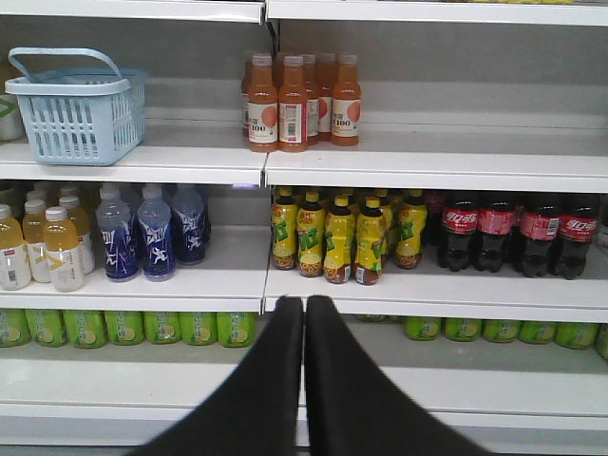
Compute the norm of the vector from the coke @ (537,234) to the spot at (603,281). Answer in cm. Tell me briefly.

The spot at (603,281) lies at a distance from the coke @ (537,234) of about 21.9 cm.

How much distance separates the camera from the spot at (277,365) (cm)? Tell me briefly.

Relative to the camera, the spot at (277,365) sits at a depth of 8.3 cm.

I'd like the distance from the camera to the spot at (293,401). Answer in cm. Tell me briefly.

The spot at (293,401) is at a depth of 7.3 cm.

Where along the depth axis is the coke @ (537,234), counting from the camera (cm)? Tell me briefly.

The coke @ (537,234) has a depth from the camera of 109.1 cm.

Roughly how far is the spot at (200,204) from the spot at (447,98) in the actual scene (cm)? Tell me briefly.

From the spot at (200,204) to the spot at (447,98) it is 67.8 cm.

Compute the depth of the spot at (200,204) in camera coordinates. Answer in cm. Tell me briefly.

From the lens, the spot at (200,204) is about 114.6 cm away.

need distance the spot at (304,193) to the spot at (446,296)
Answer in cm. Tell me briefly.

Measured in 3D, the distance from the spot at (304,193) to the spot at (446,296) is 39.7 cm.

